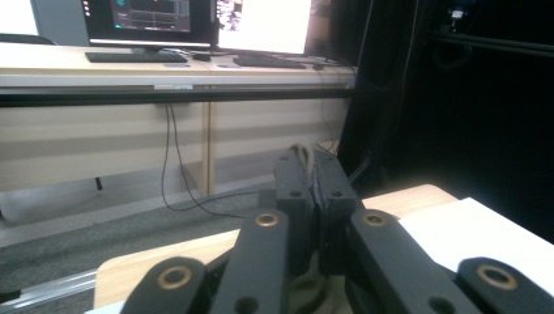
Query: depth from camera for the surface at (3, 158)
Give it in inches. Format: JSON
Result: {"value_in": 42.2}
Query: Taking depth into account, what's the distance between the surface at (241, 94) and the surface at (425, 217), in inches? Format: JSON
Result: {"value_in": 29.6}
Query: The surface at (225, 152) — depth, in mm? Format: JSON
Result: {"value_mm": 1623}
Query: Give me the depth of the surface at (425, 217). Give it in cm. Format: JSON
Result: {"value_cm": 60.2}
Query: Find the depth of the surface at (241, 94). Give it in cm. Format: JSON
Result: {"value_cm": 107.8}
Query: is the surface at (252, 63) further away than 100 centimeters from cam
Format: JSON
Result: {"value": true}
